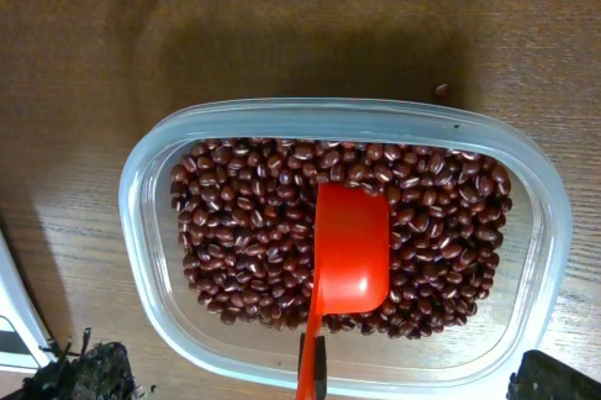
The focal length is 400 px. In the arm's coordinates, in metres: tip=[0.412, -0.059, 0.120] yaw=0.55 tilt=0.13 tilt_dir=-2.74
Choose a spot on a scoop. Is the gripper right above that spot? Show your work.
Scoop: pixel (351, 221)
Going straight down, the gripper lands at: (349, 249)
Gap right in the image ≈ -0.001 m
Gap up in the image ≈ 0.009 m
Image right, in the arm's axes = (cos(yaw), sin(yaw)) = (cos(0.55), sin(0.55)) = (0.853, 0.523)
Image up, in the arm's axes = (-sin(yaw), cos(yaw)) = (-0.523, 0.853)
Move = gap right × image right + gap up × image up = -0.001 × (0.853, 0.523) + 0.009 × (-0.523, 0.853) = (-0.006, 0.007) m
New position = tip + move = (0.412, -0.059) + (-0.006, 0.007) = (0.406, -0.052) m
Length of the move = √((-0.006)² + 0.007²) = 0.009 m
Lined up (within 0.02 m)? 0.009 < 0.02, so yes
